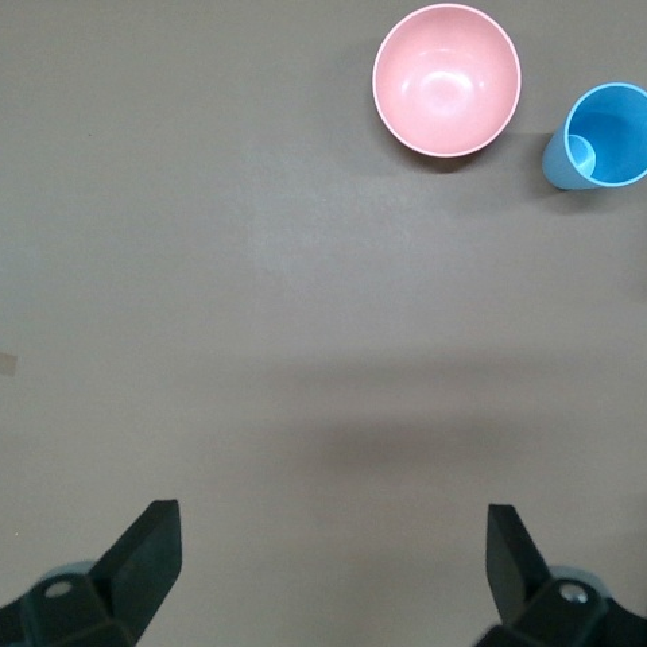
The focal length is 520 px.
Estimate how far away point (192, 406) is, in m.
0.56
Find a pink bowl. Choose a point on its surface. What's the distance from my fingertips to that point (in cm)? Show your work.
Where the fingertips would meet: pixel (338, 515), depth ~ 16.4 cm
Pink bowl: pixel (445, 74), depth ~ 50.9 cm
Forward = object depth - fingertip depth = 50.9 - 16.4 = 34.5 cm
Right of the fingertips ~ 8.2 cm
Down from the fingertips ~ -30.6 cm
Straight-line distance = sqrt(forward**2 + right**2 + down**2) = sqrt(34.5**2 + 8.2**2 + (-30.6)**2) = 46.8 cm
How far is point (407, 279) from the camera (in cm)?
54.3
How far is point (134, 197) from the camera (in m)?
0.54
